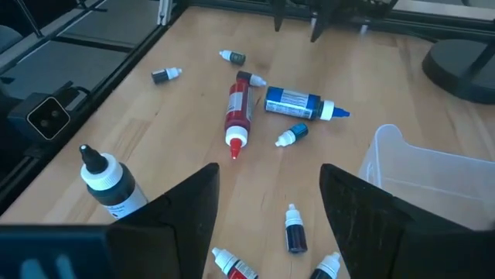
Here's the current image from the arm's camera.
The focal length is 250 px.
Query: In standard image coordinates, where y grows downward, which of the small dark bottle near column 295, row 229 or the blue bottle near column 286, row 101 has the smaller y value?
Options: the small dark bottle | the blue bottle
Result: the blue bottle
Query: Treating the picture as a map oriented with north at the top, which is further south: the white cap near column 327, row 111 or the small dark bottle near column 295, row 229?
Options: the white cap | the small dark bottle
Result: the small dark bottle
